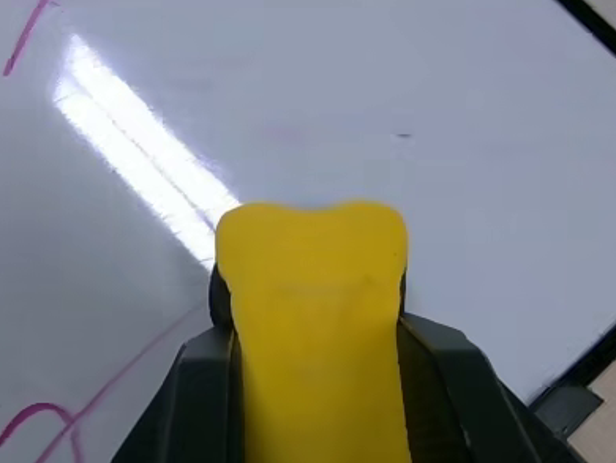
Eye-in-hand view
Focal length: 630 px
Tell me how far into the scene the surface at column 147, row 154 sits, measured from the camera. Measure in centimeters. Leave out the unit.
13.6

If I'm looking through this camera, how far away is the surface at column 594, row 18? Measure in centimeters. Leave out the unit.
15.4

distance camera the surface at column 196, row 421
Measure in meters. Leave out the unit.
0.067

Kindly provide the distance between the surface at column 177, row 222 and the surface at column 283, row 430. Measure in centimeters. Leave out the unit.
6.0

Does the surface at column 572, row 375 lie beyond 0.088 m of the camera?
yes

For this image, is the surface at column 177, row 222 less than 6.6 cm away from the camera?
no

